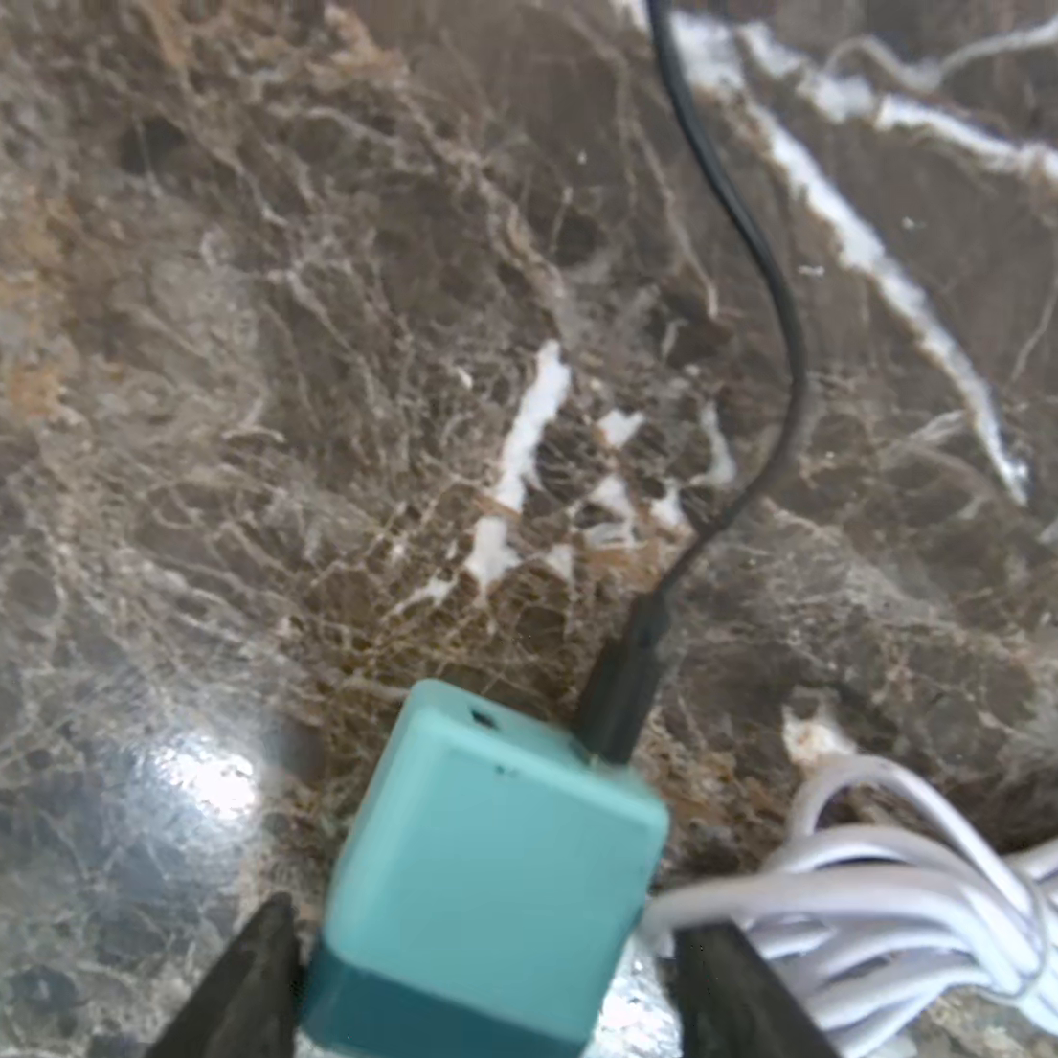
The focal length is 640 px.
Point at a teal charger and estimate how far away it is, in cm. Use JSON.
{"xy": [507, 840], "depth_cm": 7.8}
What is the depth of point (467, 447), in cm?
10.5
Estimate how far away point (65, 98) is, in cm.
9.5
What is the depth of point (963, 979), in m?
0.100
